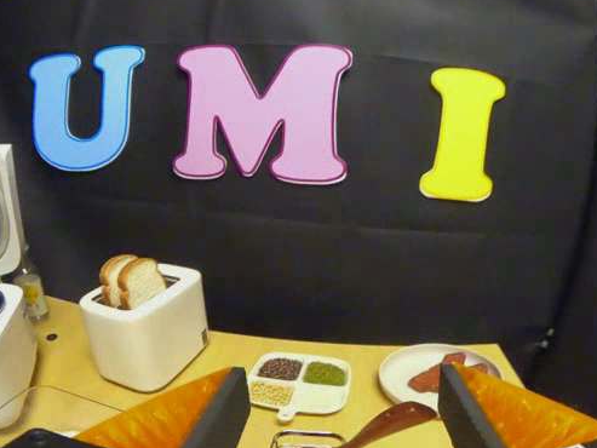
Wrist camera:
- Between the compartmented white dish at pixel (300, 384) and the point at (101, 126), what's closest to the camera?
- The nearer one is the compartmented white dish at pixel (300, 384).
